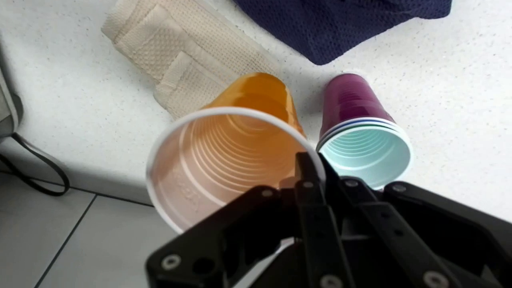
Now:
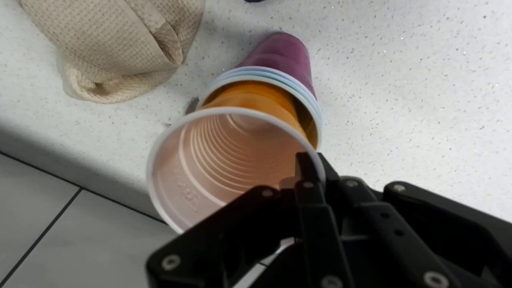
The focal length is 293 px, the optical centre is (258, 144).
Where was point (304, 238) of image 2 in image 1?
on the gripper
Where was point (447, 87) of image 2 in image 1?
[492, 83]
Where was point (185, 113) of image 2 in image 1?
hidden
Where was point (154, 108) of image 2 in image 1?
hidden
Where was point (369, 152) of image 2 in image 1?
[431, 144]
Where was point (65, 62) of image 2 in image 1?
hidden
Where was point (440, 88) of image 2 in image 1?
[486, 86]
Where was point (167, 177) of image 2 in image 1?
moved
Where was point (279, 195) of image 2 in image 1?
on the gripper
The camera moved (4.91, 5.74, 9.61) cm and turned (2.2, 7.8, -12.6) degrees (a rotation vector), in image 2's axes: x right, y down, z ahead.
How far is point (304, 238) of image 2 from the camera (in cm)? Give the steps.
Same point in image 1: it moves with the camera, so can't triangulate
Depth by eye ≈ 8.7 cm
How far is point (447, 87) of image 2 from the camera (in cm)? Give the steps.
Same point in image 1: (492, 83)
Lens distortion: small
With the camera's turn undone = (492, 83) rotated by (-2.2, -7.8, 12.6) degrees = (438, 143)
Disparity in y = 143 - 87 = 56 px
Pixels from centre = 143 - 144 = -1 px
Depth = (focal length * move down - pixels from centre * move ahead) / disparity = (293 * 5.74 - (-1) * 9.61) / 56 = (1681.82 - (-9.61)) / 56 = 1691.43 / 56 = 30.2 cm
